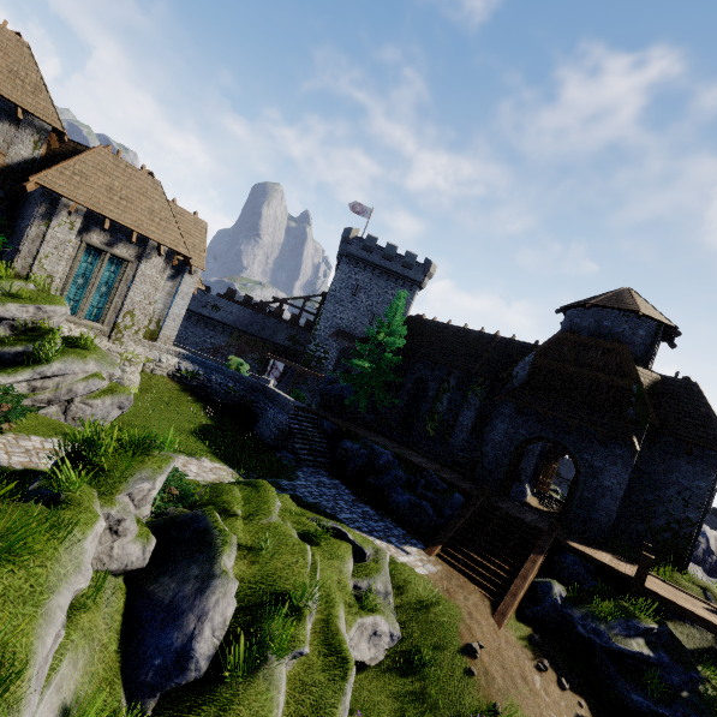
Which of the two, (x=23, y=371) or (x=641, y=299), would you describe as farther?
(x=641, y=299)

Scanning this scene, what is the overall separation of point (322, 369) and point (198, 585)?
3818cm

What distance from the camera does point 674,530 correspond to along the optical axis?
58.6 ft

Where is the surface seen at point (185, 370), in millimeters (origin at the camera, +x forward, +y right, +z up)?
(23049, -10417, -717)

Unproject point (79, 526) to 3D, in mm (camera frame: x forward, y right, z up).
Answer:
(5838, -4239, -2555)

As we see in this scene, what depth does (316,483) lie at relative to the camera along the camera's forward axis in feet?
57.3

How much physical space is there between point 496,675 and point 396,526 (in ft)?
20.0

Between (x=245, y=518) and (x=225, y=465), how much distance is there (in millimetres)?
5569

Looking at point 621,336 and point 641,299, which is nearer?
point 621,336

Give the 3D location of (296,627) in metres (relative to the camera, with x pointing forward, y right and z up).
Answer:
(7.69, -1.25, -5.35)

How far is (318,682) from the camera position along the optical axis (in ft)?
24.1

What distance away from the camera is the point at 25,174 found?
57.4ft

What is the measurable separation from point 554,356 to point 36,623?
68.6ft

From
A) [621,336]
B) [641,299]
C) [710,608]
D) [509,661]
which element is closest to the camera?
[509,661]

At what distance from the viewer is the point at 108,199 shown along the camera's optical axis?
58.5ft

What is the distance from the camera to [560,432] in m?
18.8

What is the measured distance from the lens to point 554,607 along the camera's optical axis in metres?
13.0

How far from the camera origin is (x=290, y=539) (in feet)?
32.8

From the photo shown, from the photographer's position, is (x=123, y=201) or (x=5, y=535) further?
(x=123, y=201)

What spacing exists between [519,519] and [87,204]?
23326 mm

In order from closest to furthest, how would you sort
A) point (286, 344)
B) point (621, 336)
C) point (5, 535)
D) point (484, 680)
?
1. point (5, 535)
2. point (484, 680)
3. point (621, 336)
4. point (286, 344)

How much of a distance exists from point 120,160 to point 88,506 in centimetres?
1913

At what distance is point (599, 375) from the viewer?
18387 mm
